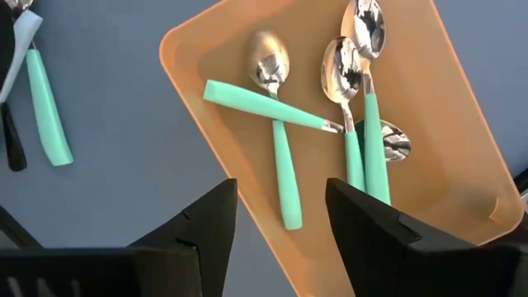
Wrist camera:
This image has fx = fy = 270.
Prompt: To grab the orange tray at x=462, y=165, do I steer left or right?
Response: right

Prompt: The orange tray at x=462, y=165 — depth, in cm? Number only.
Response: 24.8

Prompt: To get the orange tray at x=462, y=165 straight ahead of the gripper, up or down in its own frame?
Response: down

